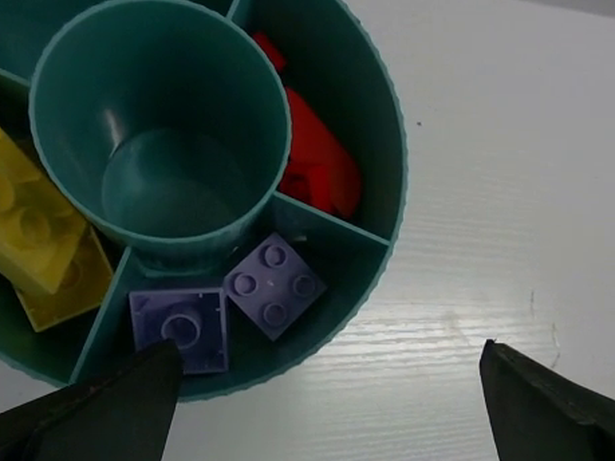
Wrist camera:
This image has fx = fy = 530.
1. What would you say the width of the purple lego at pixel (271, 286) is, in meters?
roughly 0.031 meters
